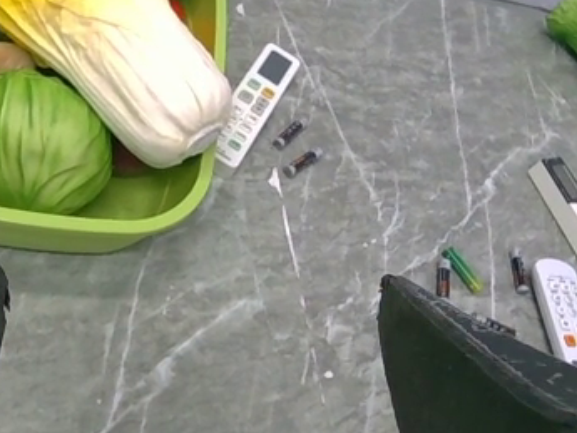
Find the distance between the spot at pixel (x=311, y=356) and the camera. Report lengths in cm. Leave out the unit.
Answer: 47.5
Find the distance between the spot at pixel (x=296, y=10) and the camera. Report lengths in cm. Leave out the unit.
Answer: 66.5
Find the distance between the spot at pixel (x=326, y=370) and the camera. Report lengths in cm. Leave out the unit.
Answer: 47.6
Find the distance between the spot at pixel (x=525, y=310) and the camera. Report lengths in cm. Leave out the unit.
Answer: 59.3
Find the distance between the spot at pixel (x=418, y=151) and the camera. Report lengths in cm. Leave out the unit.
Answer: 63.7
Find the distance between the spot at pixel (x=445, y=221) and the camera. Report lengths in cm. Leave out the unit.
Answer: 60.4
